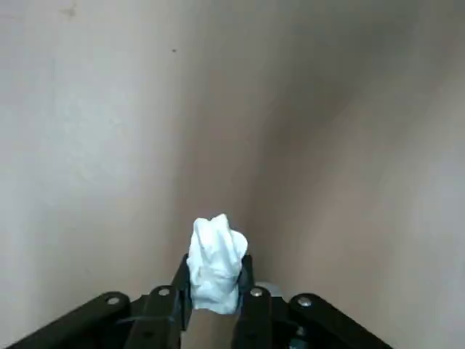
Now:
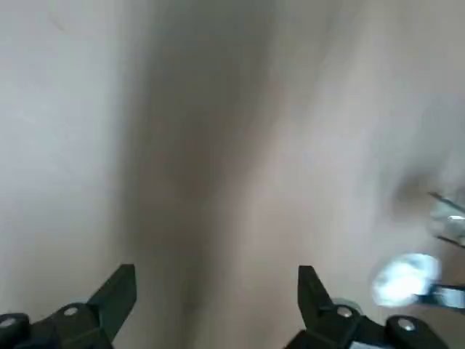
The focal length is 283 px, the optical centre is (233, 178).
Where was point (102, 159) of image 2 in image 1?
[110, 165]
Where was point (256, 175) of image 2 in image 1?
[299, 192]
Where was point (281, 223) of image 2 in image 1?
[329, 254]
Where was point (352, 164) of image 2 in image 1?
[430, 182]
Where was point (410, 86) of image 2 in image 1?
out of view
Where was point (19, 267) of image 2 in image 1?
[18, 284]
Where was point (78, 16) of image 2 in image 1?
out of view
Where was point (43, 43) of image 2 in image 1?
[42, 25]
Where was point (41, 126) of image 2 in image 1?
[40, 124]
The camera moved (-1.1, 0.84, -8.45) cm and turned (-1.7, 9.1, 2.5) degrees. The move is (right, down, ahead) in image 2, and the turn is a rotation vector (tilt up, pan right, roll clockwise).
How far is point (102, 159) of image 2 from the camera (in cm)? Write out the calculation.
In image 1: (110, 165)
Lens distortion: small
Without the rotation = (110, 165) rotated by (1.7, -9.1, -2.5) degrees = (51, 162)
Shift in x = 51 - 102 = -51 px
Pixels from centre = 51 - 233 = -182 px
Depth = (focal length * move right - pixels from centre * move ahead) / shift = (283 * (-1.1) - (-182) * (-8.45)) / (-51) = (-311.3 - 1537.9) / (-51) = -1849.2 / (-51) = 36.3 cm
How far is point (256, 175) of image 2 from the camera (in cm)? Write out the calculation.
In image 1: (299, 192)
Lens distortion: small
Without the rotation = (299, 192) rotated by (1.7, -9.1, -2.5) degrees = (253, 181)
Shift in y = 181 - 175 = 6 px, too small to triangulate
Depth: about 41.9 cm
